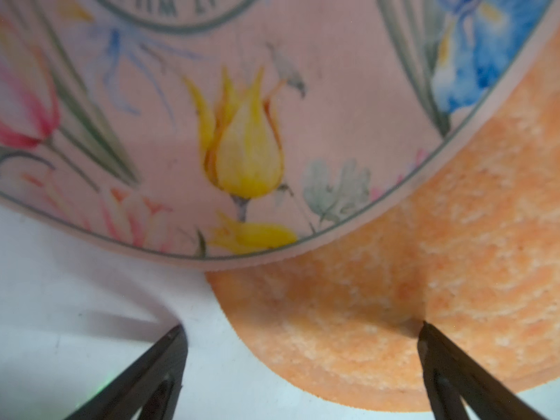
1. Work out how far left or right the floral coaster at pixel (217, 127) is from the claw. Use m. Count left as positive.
0.021
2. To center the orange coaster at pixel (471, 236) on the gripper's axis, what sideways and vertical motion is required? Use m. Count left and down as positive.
[-0.060, -0.042]
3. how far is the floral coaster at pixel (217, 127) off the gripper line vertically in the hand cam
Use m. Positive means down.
-0.078
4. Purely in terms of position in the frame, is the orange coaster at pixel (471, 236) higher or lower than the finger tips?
higher
